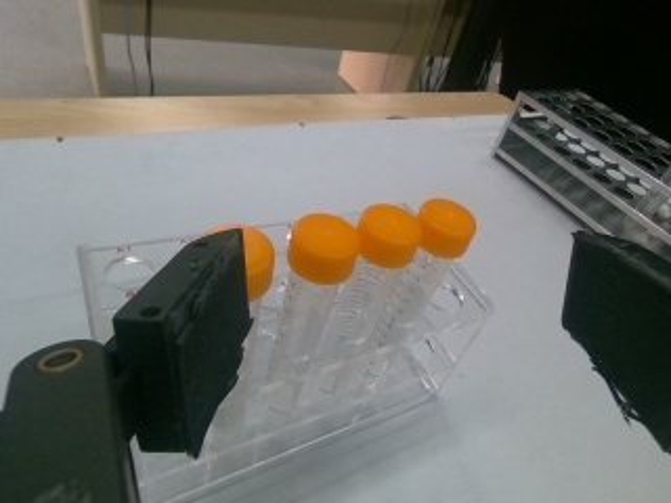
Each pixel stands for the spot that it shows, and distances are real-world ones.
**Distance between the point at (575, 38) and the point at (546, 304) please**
116.6 cm

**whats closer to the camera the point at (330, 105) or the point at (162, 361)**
the point at (162, 361)

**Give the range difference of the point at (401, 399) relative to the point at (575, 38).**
-94.1 cm

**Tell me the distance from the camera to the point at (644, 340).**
7.5 cm

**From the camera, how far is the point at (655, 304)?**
7.2 cm

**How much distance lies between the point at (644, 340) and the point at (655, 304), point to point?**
0.7 cm

